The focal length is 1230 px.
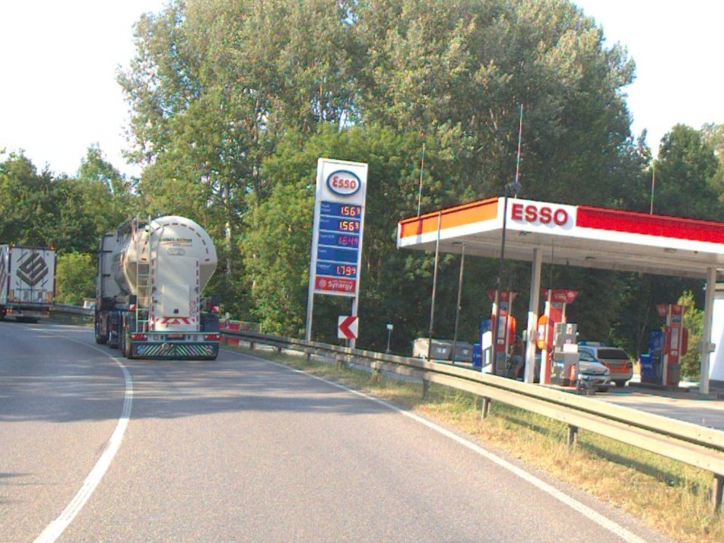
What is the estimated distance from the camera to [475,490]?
10641mm

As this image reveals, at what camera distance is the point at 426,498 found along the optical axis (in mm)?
10255

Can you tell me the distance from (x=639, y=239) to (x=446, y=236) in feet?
21.9

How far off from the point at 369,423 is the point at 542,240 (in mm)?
26782

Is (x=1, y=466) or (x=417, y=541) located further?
(x=1, y=466)

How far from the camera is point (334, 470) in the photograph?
11.8 metres

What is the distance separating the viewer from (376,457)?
12850 millimetres

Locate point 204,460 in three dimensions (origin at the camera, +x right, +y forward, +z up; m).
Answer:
(-1.60, 12.43, -1.84)

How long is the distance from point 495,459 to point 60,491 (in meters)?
4.77

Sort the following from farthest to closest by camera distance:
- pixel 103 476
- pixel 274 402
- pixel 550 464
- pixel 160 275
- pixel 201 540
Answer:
pixel 160 275
pixel 274 402
pixel 550 464
pixel 103 476
pixel 201 540

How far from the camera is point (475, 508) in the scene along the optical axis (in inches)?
379

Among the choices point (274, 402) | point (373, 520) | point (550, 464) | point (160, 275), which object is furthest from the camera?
point (160, 275)

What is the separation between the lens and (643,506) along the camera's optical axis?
9643 millimetres

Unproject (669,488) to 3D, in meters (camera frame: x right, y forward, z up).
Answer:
(2.63, 10.53, -1.78)

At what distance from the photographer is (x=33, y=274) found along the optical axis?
6543cm

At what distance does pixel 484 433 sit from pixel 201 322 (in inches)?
738

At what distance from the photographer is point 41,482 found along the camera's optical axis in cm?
1059

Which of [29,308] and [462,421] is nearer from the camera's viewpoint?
[462,421]

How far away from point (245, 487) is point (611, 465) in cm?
390

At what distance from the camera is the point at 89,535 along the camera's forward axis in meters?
8.32

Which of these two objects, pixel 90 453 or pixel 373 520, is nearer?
pixel 373 520

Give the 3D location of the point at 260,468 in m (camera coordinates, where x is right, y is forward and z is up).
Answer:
(-0.98, 11.80, -1.82)

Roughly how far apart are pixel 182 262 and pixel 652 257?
1916 cm
